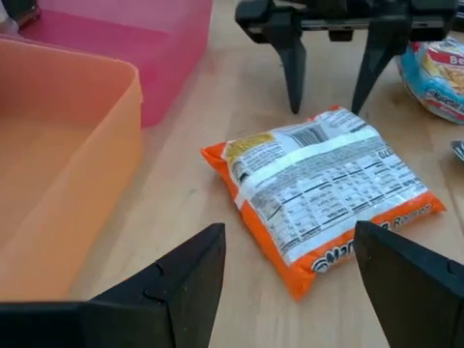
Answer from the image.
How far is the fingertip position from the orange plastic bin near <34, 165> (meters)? ~0.208 m.
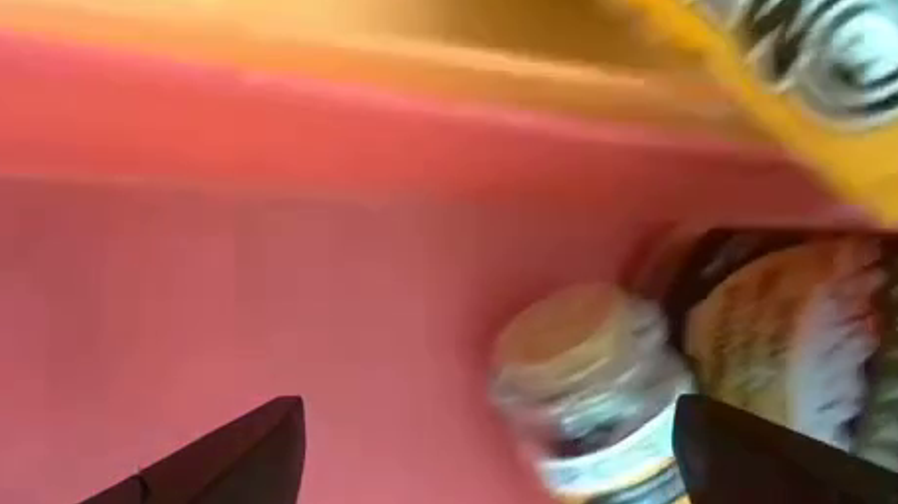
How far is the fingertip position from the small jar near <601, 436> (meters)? ~0.029 m.
